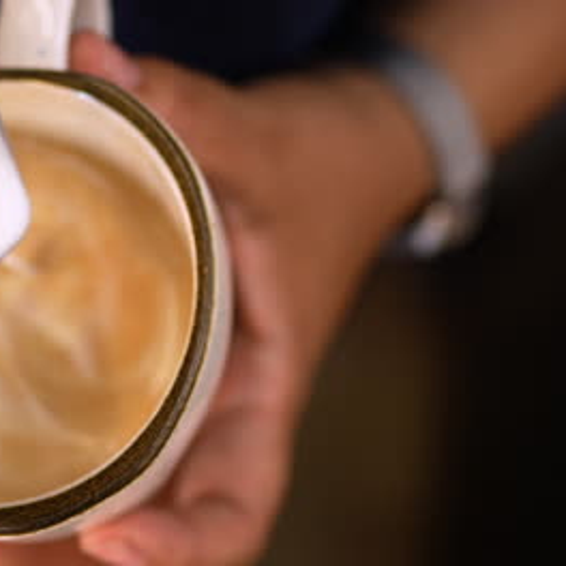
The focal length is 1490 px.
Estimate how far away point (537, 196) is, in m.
0.51
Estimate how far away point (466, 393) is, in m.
0.50
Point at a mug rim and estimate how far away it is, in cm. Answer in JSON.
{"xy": [114, 468], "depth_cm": 26.7}
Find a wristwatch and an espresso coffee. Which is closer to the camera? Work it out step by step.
Wristwatch: pixel (442, 146), depth ≈ 42.9 cm
Espresso coffee: pixel (35, 350), depth ≈ 30.7 cm
Compare the depths: 30.7 < 42.9
Answer: espresso coffee
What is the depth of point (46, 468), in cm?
29.4
